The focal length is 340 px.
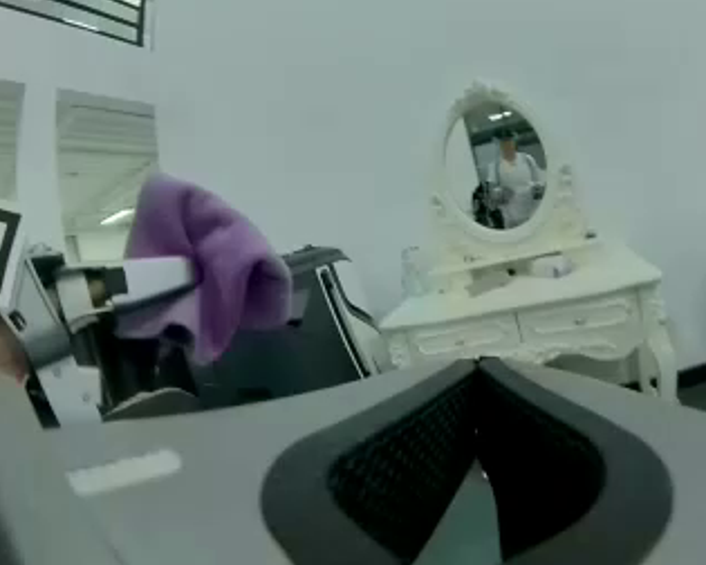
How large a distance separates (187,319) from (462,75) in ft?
4.787

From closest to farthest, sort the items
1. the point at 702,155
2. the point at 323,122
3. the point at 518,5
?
1. the point at 702,155
2. the point at 518,5
3. the point at 323,122

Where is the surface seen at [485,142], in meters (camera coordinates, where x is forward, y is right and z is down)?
(1.317, 0.554, -0.609)

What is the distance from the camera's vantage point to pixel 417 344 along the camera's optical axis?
4.039 feet

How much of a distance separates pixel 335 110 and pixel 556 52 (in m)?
1.102

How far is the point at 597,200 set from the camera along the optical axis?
1119 mm

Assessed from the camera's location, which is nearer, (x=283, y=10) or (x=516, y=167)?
(x=516, y=167)

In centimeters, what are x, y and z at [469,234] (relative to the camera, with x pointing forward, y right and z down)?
(142.1, 50.0, -20.2)

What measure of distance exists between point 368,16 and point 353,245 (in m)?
1.151

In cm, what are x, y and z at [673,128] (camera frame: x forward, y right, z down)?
(86.2, 127.3, -58.7)

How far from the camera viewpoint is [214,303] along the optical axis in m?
0.280

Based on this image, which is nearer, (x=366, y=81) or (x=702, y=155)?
(x=702, y=155)

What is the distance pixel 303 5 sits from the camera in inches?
61.45

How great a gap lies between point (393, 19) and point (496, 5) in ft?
1.667

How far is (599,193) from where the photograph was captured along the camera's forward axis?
43.54 inches

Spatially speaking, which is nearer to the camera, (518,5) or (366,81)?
(518,5)

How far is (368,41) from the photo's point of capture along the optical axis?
142.2cm

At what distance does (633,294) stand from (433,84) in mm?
1205

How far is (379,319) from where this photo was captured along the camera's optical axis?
1764 mm

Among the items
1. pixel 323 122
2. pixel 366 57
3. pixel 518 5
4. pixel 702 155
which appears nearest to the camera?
pixel 702 155

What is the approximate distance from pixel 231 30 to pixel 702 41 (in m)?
2.627

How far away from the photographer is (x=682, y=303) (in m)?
1.043

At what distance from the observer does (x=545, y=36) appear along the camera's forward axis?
3.346ft
